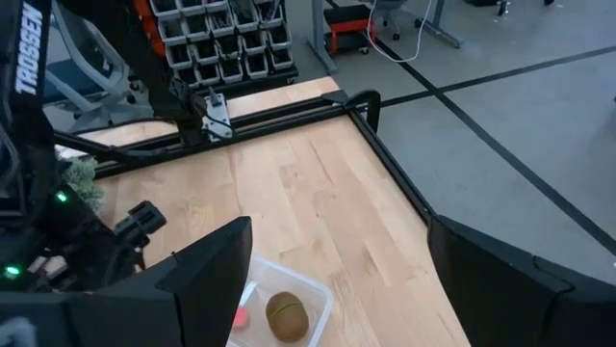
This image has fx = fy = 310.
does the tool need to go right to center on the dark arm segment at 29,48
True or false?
False
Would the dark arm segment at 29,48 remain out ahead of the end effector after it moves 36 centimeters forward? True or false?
False
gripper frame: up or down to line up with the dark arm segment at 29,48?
Up
